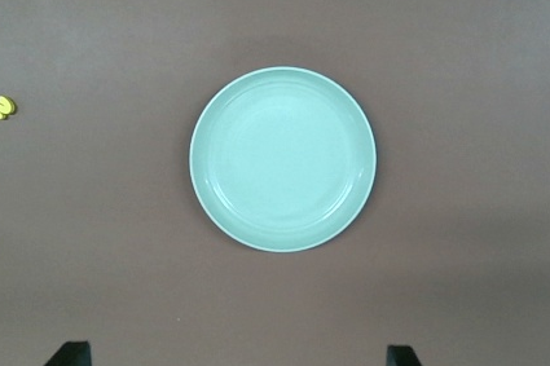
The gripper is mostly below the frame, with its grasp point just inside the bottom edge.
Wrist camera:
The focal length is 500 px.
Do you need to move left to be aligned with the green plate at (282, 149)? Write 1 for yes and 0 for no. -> 0
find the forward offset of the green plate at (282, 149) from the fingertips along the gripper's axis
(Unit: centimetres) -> 39.6 centimetres.
